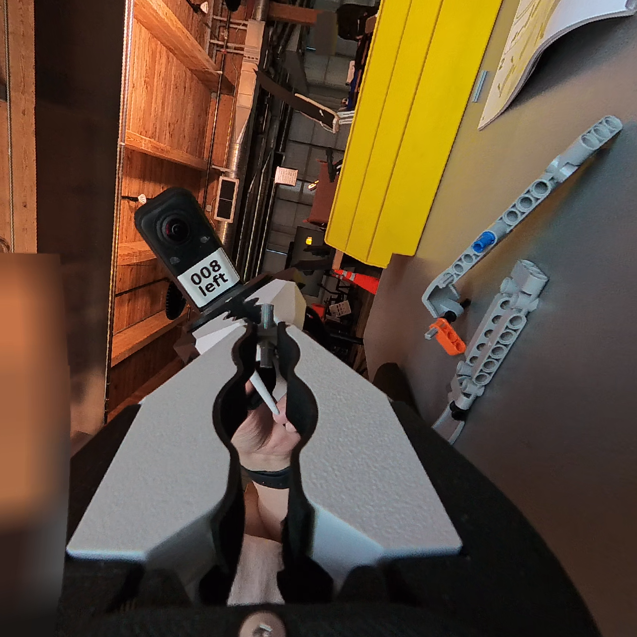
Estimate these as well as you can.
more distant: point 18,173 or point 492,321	Point 18,173
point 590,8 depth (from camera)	7 inches
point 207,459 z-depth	3 inches
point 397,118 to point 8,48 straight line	134 inches
